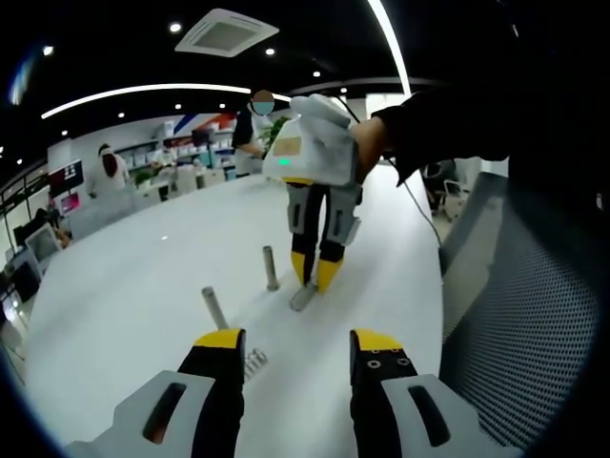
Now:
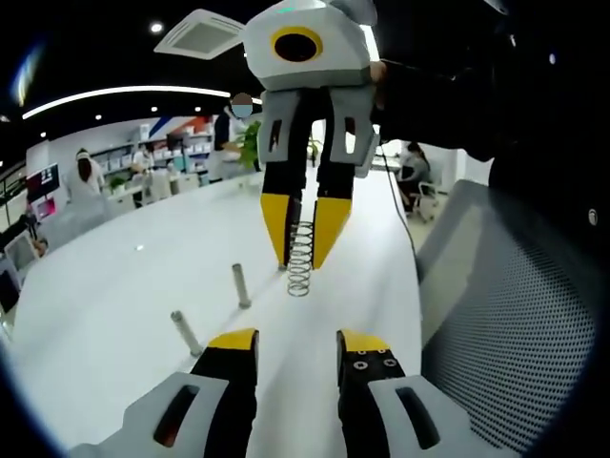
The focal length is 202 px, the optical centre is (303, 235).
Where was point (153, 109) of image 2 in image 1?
[177, 106]
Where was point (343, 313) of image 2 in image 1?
[367, 304]
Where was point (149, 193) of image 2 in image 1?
[175, 187]
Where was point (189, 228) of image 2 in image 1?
[216, 219]
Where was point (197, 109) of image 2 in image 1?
[222, 105]
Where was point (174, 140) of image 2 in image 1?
[200, 137]
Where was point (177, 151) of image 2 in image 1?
[203, 147]
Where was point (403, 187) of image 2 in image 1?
[429, 184]
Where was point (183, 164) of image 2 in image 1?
[209, 160]
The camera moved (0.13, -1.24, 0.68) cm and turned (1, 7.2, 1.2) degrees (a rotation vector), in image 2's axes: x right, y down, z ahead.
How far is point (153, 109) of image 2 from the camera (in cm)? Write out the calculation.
Same point in image 1: (177, 106)
Lens distortion: too large to triangulate
Depth by eye: about 292.4 cm
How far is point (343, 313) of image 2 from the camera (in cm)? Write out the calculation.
Same point in image 1: (367, 304)
Lens distortion: small
Corrected for the turn = (367, 304) rotated by (-1, -7.2, -1.2) degrees = (342, 305)
Parallax in y = 305 - 313 = -8 px, too small to triangulate
Depth by eye: about 22.2 cm
